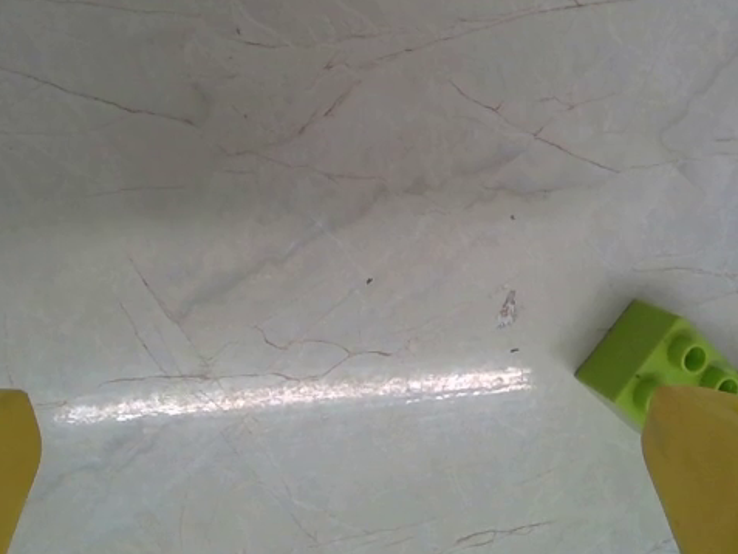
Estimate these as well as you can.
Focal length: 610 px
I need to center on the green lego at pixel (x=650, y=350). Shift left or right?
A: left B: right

B

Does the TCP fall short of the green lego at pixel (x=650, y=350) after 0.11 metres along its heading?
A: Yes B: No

B

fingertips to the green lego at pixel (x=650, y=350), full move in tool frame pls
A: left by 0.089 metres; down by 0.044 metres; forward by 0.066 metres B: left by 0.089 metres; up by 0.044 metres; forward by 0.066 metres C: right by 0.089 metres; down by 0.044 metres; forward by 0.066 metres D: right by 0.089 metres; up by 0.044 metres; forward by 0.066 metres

C

